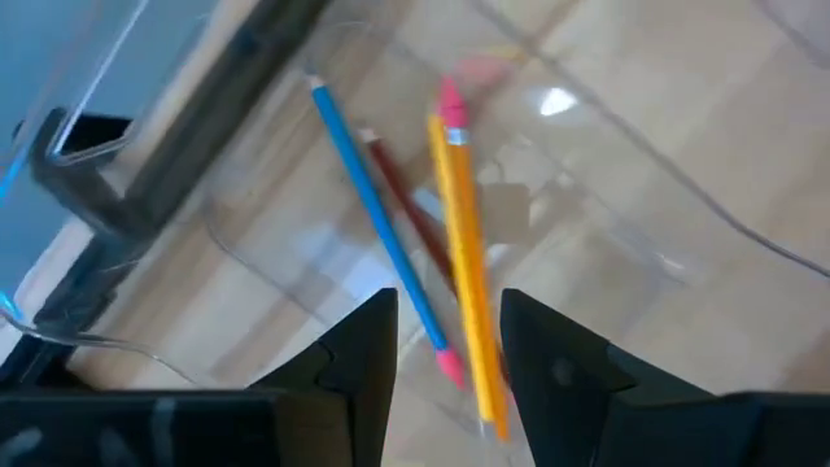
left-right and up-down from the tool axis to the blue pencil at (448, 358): right 0.01 m / down 0.09 m
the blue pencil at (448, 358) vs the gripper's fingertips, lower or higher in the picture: lower
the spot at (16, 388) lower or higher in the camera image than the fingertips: lower
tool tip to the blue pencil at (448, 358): 0.14 m
